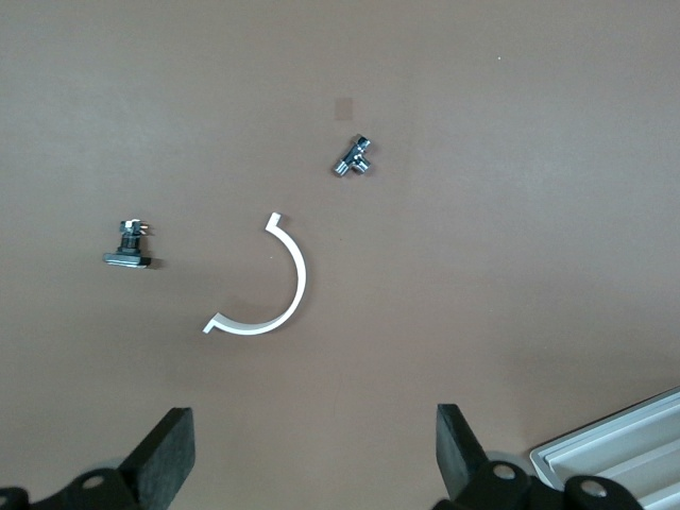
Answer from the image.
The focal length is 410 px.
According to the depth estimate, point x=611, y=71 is 54 cm from the camera.
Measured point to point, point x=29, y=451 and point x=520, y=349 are 75 cm apart.
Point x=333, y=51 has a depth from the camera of 54 cm.
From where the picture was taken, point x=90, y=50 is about 54 cm away.
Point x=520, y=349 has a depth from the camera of 59 cm.
